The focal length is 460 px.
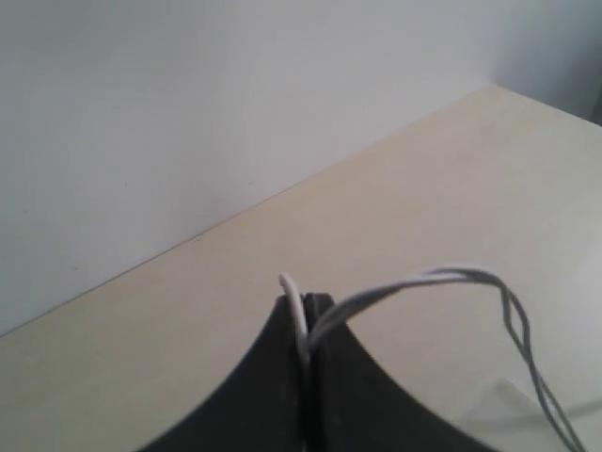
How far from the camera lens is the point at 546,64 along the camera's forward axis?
0.993 meters

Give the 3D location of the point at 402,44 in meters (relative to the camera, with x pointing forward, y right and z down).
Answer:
(0.692, 0.153, -0.238)

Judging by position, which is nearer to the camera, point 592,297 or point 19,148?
point 19,148

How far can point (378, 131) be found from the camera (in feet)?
2.530

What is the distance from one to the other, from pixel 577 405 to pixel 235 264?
399 millimetres

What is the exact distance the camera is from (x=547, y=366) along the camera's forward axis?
1.530ft

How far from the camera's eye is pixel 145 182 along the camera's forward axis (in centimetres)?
55.4

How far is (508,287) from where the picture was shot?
1.780 feet

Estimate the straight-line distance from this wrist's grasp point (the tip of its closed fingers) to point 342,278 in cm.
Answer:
46.2

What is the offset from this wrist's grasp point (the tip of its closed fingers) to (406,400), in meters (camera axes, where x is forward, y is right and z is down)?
(-0.048, 0.015, -0.002)

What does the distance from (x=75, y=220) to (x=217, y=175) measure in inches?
7.00

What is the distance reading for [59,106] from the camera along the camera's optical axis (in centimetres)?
45.2

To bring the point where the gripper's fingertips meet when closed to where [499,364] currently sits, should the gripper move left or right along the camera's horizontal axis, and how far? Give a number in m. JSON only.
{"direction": "right", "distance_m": 0.201}

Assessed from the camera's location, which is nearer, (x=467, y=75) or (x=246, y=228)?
(x=246, y=228)

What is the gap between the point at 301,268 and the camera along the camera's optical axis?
0.592 m

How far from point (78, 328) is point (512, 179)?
61.8 cm

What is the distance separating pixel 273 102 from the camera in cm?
60.3

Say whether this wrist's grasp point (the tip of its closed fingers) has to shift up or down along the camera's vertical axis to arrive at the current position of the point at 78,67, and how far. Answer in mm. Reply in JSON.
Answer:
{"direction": "up", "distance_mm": 162}

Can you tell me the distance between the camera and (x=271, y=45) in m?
0.556

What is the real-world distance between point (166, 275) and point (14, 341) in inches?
7.20

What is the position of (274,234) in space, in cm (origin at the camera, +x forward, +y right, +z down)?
(64.5, -3.5, 4.1)

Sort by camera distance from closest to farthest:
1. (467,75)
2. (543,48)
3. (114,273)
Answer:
(114,273)
(467,75)
(543,48)

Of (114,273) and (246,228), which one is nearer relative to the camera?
(114,273)

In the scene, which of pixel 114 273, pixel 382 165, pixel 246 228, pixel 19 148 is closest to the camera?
pixel 19 148

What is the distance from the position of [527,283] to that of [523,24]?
546 mm

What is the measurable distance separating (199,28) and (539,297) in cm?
47.7

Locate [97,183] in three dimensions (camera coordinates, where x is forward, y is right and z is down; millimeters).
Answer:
(517, -224, -24)
